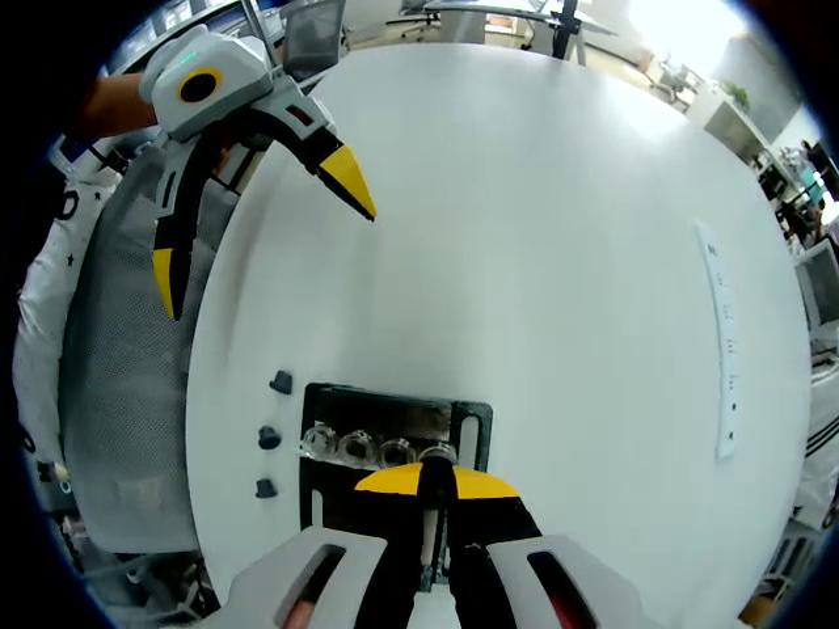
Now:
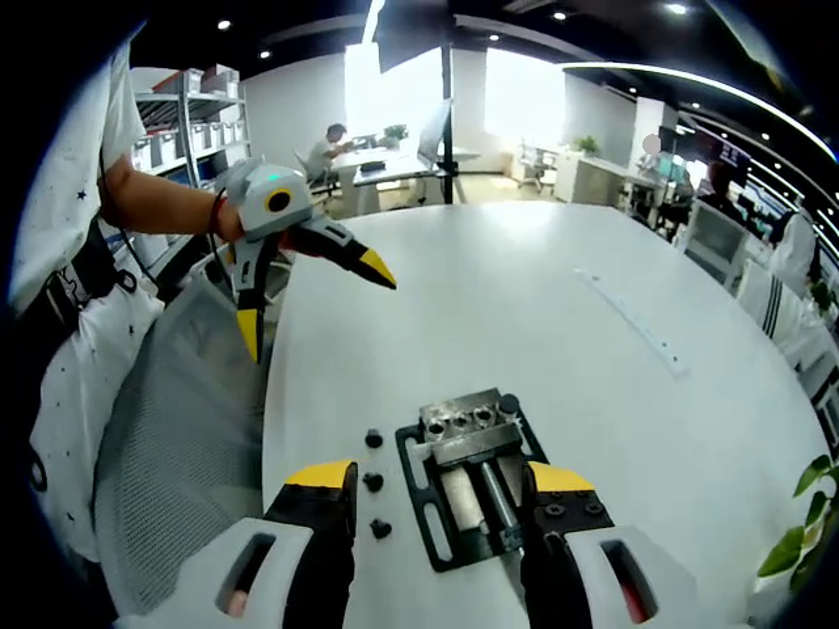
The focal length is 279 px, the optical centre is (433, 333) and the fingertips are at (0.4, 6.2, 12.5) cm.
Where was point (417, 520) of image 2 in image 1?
[300, 499]
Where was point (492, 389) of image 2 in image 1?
[444, 408]
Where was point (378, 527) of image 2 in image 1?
[265, 488]
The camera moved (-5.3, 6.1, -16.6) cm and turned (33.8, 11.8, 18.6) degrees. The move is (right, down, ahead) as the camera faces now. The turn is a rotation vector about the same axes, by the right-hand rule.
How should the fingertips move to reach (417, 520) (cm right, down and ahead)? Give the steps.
Match in image 1: (300, 499)
Lens distortion: too large to triangulate
Depth ≈ 20.9 cm
Right of the camera ≈ -1.4 cm
Down from the camera ≈ 16.8 cm
From the fingertips = (right, down, depth) - fingertips = (-1.4, 16.8, 20.9) - (0.4, 6.2, 12.5) = (-1.8, 10.6, 8.4) cm
Between the fingers? no
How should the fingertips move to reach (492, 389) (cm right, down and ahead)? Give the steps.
Match in image 1: (444, 408)
Lens distortion: small
Without the rotation = (444, 408) rotated by (-33.8, -11.8, -18.6) degrees = (447, 648)
Shift in y = 648 - 389 = 259 px
Pixels from centre = 648 - 333 = 315 px
Depth = (focal length · move down - pixels from centre · move ahead) / shift = (279 · 6.1 - 315 · (-16.6)) / 259 = (1701.9 - (-5229)) / 259 = 6930.9 / 259 = 26.8 cm
Right of the camera ≈ 5.9 cm
Down from the camera ≈ 5.6 cm
From the fingertips = (right, down, depth) - fingertips = (5.9, 5.6, 26.8) - (0.4, 6.2, 12.5) = (5.5, -0.6, 14.3) cm
Between the fingers? no
